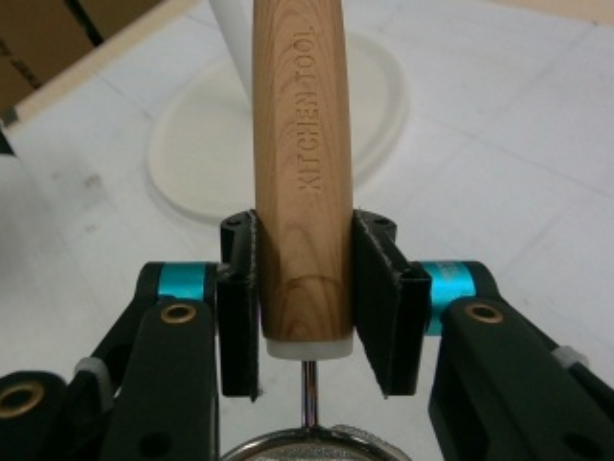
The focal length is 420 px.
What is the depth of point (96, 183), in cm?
36.2
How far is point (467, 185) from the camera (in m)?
0.24
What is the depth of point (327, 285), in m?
0.10
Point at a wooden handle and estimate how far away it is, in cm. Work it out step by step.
Pixel: (302, 129)
Opposite edges: (256, 172), (350, 169)
Size in pixels = sqrt((350 - 256)**2 + (172 - 169)**2) = 94 px
Physical size ~ 2.4 cm
Distance = focal length * physical size / size in pixels = 420 * 2.4 / 94 = 10.7 cm
